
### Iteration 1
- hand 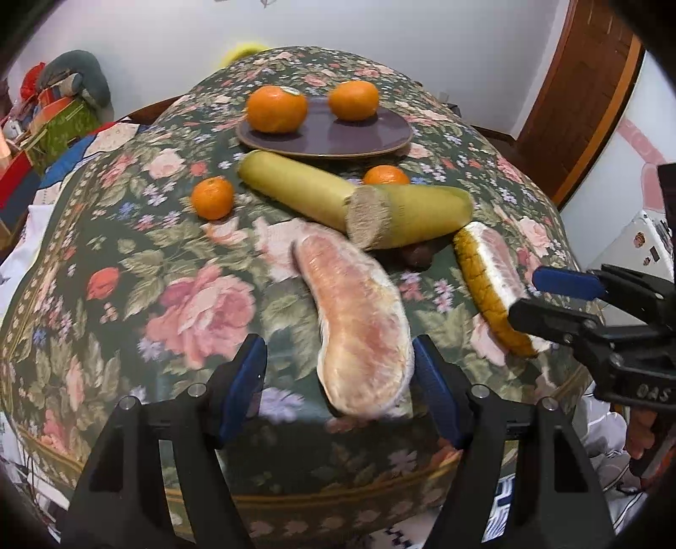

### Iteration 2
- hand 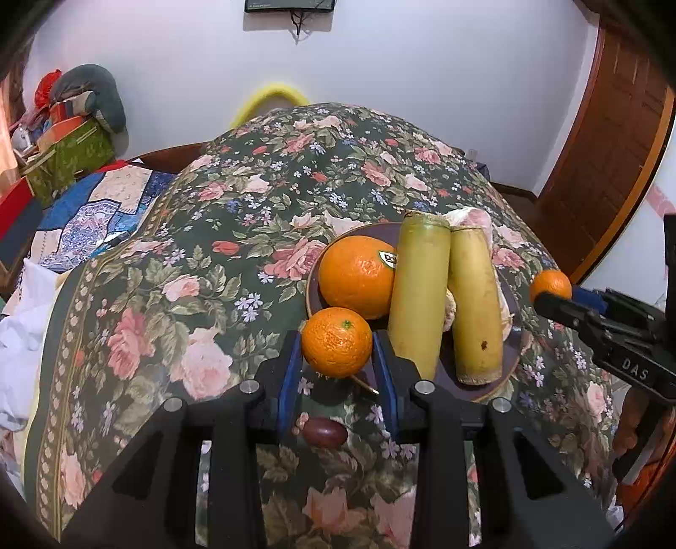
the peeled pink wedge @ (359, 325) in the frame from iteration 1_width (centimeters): 3.9
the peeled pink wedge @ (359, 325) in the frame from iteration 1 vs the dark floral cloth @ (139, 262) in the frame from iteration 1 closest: peeled pink wedge
